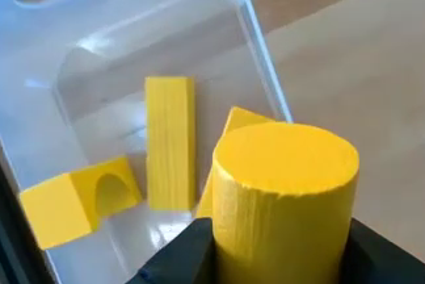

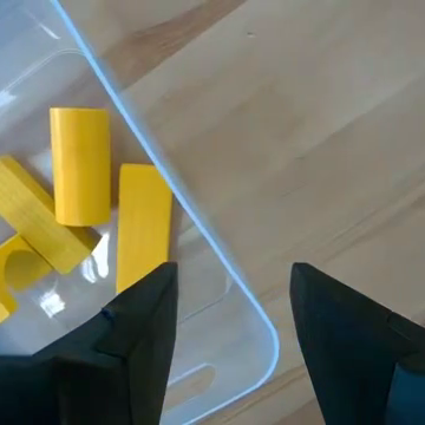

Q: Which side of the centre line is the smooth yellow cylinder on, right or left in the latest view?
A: left
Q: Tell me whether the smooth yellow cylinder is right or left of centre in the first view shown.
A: right
